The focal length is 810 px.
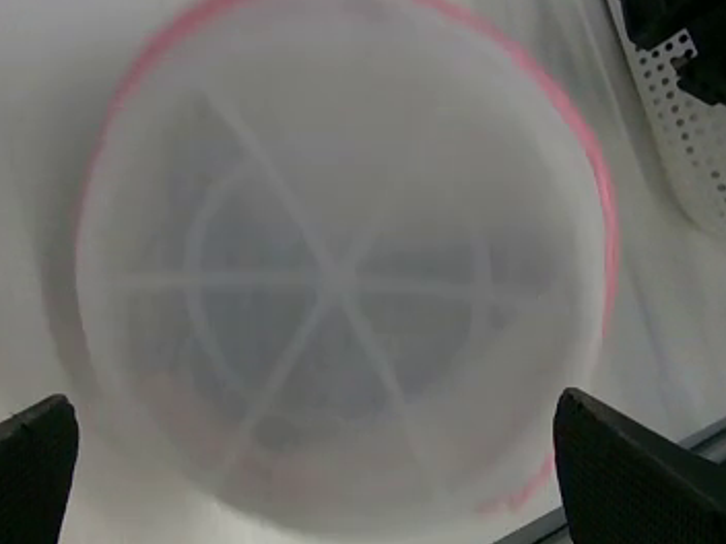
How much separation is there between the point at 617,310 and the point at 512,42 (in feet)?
0.634

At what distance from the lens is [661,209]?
634 millimetres

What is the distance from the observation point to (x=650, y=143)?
65.0 cm

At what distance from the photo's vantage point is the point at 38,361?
0.277 m

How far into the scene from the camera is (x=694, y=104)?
59.4cm

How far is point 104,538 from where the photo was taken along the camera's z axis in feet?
0.900

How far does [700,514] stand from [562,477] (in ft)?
0.175

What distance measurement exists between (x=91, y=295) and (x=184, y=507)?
0.092 metres

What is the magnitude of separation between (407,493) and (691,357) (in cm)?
42.2

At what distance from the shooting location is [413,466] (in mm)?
247

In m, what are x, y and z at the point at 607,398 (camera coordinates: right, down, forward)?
(0.153, 0.080, 0.513)

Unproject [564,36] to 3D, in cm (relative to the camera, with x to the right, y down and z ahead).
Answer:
(14.6, -17.2, 60.7)

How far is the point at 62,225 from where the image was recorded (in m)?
0.297

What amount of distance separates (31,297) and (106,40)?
0.119 meters

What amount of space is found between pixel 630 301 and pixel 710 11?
19.1cm

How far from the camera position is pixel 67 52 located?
32.0 cm

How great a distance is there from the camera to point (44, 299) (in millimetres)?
285

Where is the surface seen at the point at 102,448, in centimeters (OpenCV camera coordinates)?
(-9.4, 6.4, 28.4)
